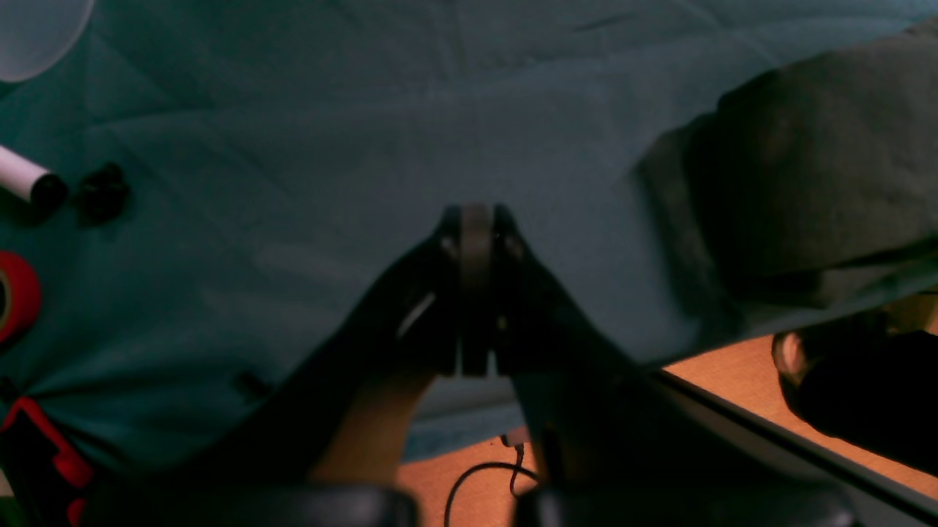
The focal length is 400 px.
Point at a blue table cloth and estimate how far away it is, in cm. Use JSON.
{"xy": [301, 119], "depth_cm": 19.6}
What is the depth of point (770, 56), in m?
0.214
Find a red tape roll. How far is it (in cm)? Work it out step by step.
Pixel: (20, 293)
Edge pixels: (20, 257), (20, 333)
Size in pixels = 333 - 257 = 76 px
Real size ≈ 3.6 cm
Depth = focal length × real size / size in pixels = 400 × 3.6 / 76 = 18.9 cm
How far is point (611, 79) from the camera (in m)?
0.207
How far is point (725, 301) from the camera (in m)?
0.215
